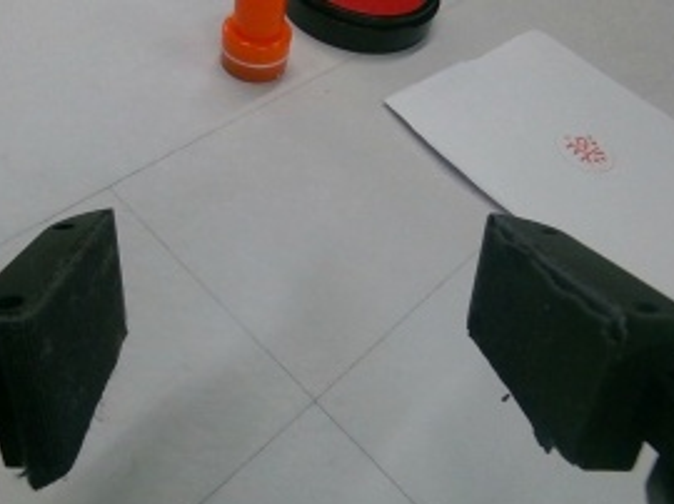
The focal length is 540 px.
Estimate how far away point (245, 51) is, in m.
0.195
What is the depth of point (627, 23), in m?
0.263
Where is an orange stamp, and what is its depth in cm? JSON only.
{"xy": [255, 38], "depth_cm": 19.3}
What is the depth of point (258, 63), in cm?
19.7
